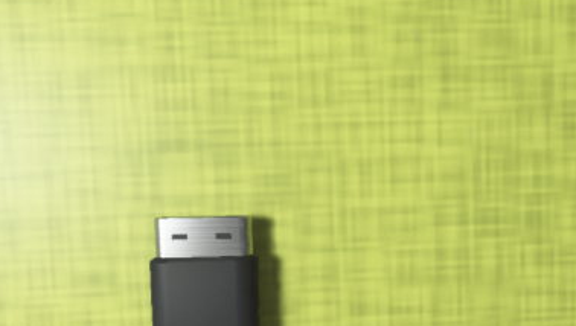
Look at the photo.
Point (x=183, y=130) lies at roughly 4.8 inches from the camera.
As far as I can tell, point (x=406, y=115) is 4.8 inches from the camera.
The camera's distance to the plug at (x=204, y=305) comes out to 4.4 inches.
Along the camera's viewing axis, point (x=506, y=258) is 4.7 inches out.
